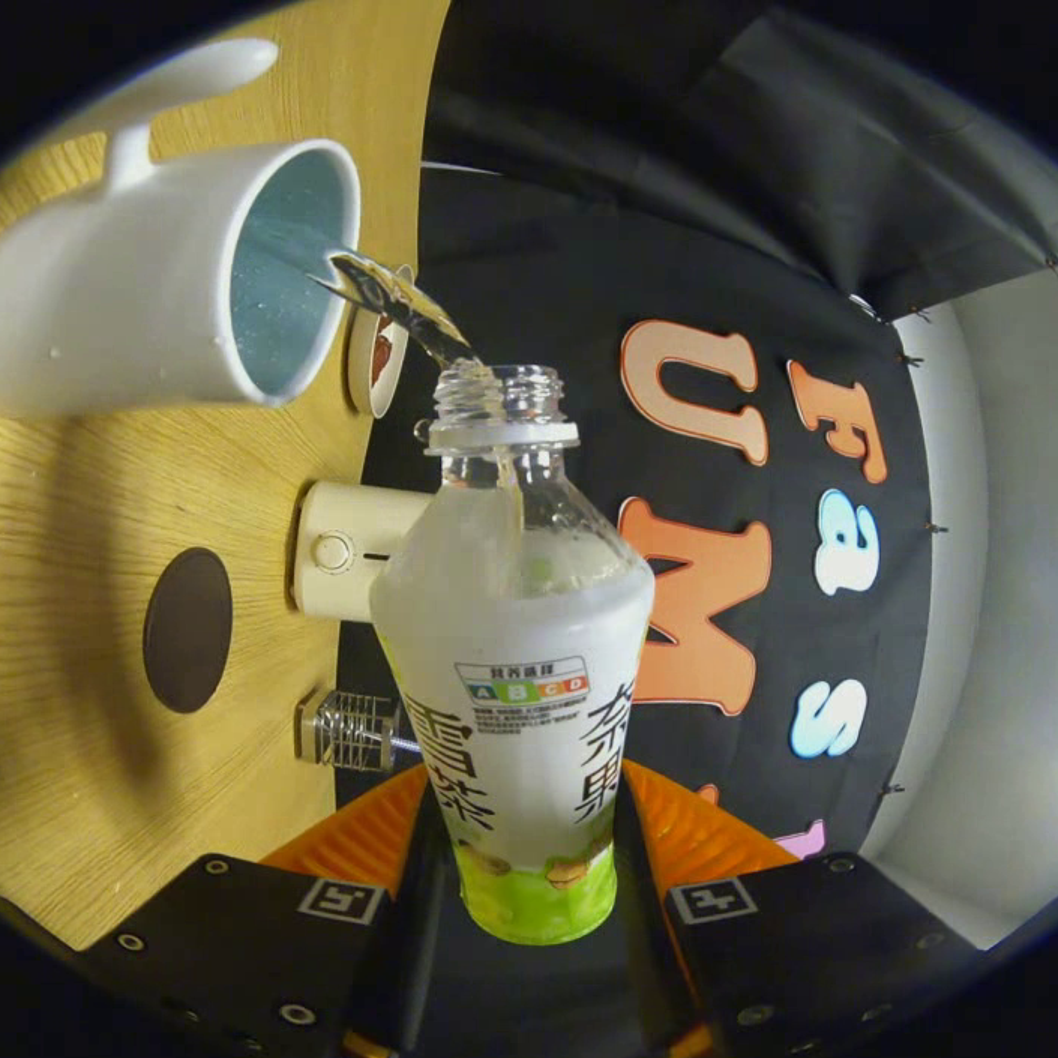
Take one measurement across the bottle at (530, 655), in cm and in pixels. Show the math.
Physical size ≈ 5.0 cm
Edge pixels: (378, 635), (637, 669)
Size in the image = √((637 − 378)² + (669 − 635)²) = 261 px
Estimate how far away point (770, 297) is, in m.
0.88
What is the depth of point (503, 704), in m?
0.09
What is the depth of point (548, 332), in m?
0.71
